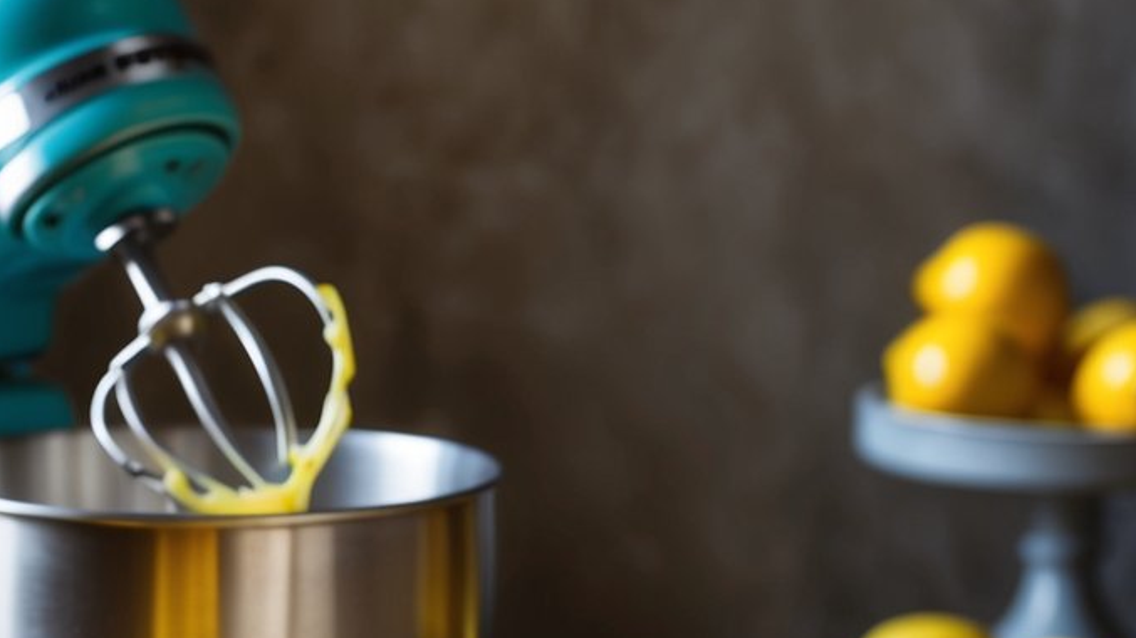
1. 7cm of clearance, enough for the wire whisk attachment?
no
